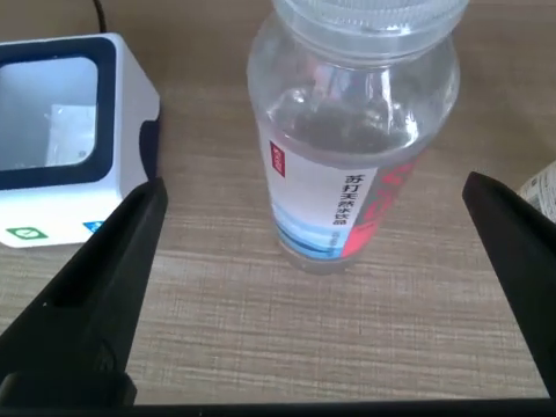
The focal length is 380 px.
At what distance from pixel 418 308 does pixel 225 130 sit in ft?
0.567

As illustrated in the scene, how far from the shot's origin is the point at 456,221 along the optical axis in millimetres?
235

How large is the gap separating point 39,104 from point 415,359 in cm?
24.9

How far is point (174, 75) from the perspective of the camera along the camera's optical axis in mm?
287

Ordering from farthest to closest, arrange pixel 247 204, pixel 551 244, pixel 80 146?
1. pixel 247 204
2. pixel 80 146
3. pixel 551 244

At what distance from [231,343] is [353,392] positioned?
7.2cm

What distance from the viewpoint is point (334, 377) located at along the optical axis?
0.674 ft

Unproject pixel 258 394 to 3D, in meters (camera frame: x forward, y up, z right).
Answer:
(0.204, -0.101, -0.010)

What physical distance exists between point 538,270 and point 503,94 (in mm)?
237

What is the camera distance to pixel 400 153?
94mm

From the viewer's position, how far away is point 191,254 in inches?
9.29

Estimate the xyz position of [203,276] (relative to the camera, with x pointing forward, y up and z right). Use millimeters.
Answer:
(230, -41, -45)

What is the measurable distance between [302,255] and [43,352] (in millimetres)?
139

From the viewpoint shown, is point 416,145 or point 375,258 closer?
point 416,145

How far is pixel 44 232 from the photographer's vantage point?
221 millimetres

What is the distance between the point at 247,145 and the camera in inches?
10.36

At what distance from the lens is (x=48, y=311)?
71 mm

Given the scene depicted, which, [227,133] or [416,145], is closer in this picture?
[416,145]

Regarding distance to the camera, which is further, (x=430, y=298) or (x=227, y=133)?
(x=227, y=133)

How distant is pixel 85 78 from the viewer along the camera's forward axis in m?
0.209

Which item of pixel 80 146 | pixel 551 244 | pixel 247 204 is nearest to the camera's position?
pixel 551 244

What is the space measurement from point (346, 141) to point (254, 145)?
0.581ft

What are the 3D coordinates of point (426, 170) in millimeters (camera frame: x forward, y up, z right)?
(249, 25, 100)
